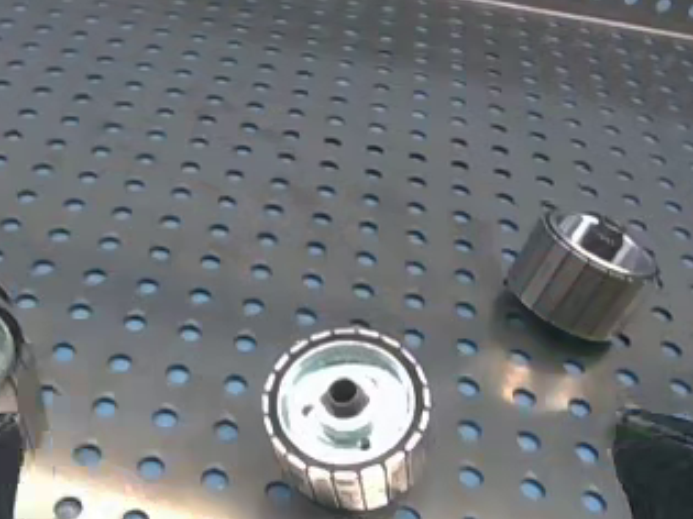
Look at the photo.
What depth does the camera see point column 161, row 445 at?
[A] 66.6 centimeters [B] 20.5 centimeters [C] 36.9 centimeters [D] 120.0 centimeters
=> B
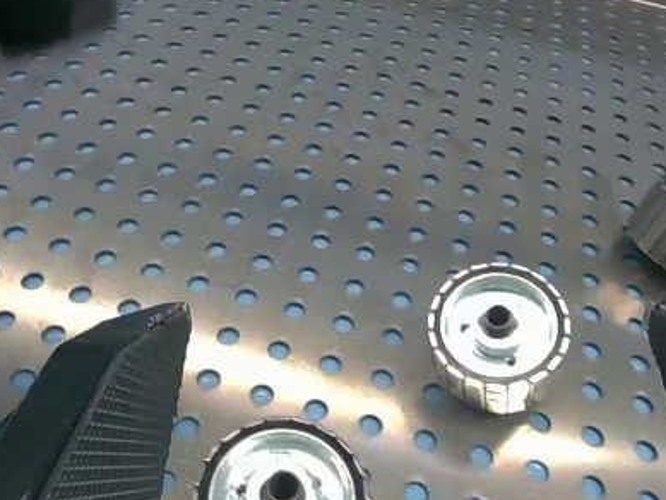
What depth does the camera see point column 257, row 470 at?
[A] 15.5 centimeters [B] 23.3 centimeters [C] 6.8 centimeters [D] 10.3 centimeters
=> A
